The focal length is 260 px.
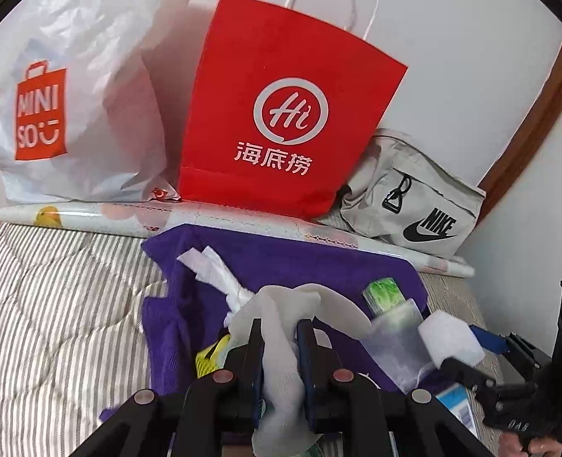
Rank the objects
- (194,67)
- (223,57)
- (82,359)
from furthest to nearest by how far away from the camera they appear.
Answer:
(194,67) → (223,57) → (82,359)

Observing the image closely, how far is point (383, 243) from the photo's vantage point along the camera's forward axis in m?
0.374

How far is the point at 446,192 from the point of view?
1.261 feet

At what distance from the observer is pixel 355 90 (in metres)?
0.258

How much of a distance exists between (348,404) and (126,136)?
282 millimetres

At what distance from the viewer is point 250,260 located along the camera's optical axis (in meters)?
0.281

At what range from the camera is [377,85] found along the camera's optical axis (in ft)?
0.834

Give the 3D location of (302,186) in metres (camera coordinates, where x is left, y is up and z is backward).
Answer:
(-0.029, 0.058, -0.347)

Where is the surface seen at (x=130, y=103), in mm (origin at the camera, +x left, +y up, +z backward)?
(148, 131, -201)

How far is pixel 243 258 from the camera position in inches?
10.94

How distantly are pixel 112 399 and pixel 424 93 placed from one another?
609 mm

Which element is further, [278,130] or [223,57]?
[278,130]

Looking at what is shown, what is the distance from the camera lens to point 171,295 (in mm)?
192

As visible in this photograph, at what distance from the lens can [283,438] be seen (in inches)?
2.72

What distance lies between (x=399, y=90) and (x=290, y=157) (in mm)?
257

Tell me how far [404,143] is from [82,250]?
1.485ft

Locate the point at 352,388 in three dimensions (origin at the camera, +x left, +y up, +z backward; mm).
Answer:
(-22, -48, -65)

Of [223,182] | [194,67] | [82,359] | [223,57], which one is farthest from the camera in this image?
[223,182]

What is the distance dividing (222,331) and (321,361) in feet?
0.527

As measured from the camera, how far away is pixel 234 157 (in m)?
0.304

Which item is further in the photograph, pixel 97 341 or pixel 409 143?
pixel 409 143

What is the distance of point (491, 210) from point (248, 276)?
69.3 cm
